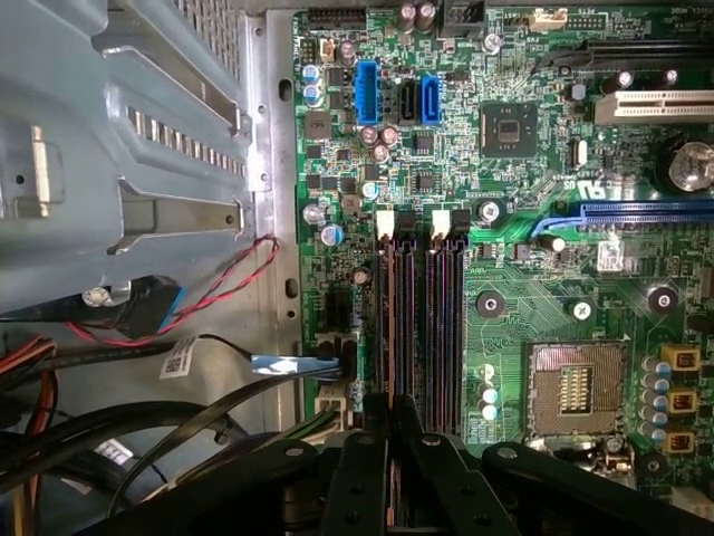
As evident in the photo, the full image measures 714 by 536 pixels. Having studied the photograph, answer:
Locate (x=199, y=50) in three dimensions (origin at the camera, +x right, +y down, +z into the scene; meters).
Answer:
(-0.044, -0.062, 0.122)

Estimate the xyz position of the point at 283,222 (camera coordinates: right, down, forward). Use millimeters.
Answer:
(-32, -22, 192)

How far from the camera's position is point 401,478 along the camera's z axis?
12.8cm

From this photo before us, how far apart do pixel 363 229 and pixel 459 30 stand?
84mm

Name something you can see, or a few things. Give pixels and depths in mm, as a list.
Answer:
- empty processor socket [575,385]: 191 mm

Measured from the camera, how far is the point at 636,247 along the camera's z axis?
0.18 m

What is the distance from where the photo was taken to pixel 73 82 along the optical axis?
67 millimetres

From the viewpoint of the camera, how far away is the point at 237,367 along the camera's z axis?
0.20 m

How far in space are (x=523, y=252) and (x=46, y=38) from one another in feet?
0.55

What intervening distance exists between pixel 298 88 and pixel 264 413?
140 mm

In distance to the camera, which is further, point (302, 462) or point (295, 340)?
point (295, 340)

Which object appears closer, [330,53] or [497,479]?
[497,479]

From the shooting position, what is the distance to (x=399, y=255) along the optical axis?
17.5cm

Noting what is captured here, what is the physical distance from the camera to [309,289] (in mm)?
185

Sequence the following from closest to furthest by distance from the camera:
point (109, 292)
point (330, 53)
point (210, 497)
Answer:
point (210, 497) < point (109, 292) < point (330, 53)

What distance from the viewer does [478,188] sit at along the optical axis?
0.18 meters

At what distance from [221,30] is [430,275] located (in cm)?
11.5

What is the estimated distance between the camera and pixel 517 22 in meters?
0.17
